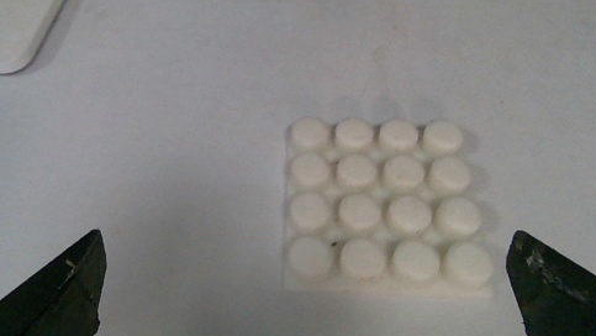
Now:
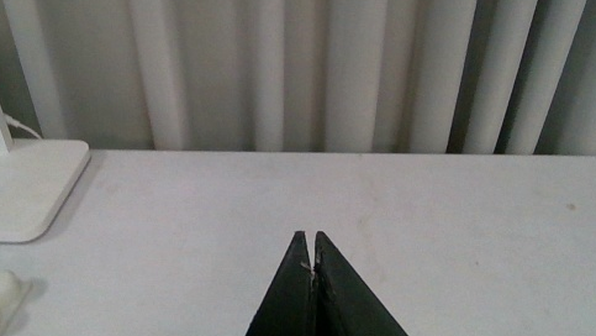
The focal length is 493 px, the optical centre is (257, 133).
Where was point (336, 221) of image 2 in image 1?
[348, 52]
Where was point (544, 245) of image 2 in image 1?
[582, 83]
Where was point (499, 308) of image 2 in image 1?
[519, 150]
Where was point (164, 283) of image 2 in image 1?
[158, 118]
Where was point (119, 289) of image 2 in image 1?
[110, 124]
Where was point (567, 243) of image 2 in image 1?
out of view
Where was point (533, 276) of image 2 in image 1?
[564, 117]
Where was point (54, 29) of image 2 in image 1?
out of view
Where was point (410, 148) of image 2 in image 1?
out of view
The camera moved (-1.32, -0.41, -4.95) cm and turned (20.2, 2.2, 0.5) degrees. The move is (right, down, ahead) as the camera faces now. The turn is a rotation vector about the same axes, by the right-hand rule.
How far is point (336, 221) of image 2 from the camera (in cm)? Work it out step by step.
Same point in image 1: (348, 52)
Lens distortion: small
With the camera's turn undone = (348, 52) rotated by (-20.2, -2.2, -0.5) degrees = (329, 227)
Disparity in x = 329 − 336 = -7 px, too small to triangulate
Depth ≈ 47.4 cm
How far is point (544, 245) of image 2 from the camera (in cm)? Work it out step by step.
Same point in image 1: (582, 83)
Lens distortion: small
With the camera's turn undone = (582, 83) rotated by (-20.2, -2.2, -0.5) degrees = (564, 256)
Disparity in x = 564 − 544 = 20 px
Pixels from centre = 564 − 257 = 307 px
Depth = (focal length × move right − pixels from centre × move ahead) ÷ disparity = (493 × (-1.32) − 307 × (-4.95)) ÷ 20 = (-650.76 − (-1519.65)) ÷ 20 = 868.89 ÷ 20 = 43.4 cm
